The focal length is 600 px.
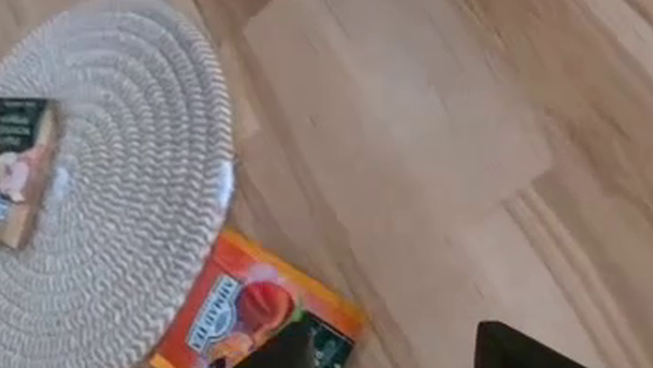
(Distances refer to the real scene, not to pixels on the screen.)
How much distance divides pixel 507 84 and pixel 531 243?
0.06 meters

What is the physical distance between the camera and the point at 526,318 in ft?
0.60

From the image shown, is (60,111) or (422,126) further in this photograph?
(60,111)

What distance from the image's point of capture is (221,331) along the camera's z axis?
23.0 cm

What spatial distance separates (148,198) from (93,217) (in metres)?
0.03

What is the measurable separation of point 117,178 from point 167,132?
32mm

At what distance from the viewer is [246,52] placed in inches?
10.57

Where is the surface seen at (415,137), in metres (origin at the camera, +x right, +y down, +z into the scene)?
(0.032, -0.016, 0.218)

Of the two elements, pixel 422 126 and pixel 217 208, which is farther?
pixel 217 208

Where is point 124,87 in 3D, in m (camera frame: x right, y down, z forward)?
(-0.095, -0.045, 0.291)

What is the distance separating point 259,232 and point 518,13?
0.12m

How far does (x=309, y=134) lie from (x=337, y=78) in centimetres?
2.5

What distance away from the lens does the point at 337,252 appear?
219 mm

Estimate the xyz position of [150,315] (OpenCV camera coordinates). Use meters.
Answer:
(-0.073, 0.055, 0.247)

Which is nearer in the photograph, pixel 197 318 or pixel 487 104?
pixel 487 104

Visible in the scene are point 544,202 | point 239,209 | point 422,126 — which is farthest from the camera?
point 239,209

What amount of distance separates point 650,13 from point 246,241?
0.16m

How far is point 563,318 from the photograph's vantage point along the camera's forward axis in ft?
0.58

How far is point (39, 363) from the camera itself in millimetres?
267

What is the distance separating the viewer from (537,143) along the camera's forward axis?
0.20m

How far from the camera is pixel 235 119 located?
0.854 feet

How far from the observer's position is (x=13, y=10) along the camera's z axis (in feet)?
1.19

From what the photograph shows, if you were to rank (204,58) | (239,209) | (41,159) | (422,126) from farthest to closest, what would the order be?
(41,159) → (204,58) → (239,209) → (422,126)
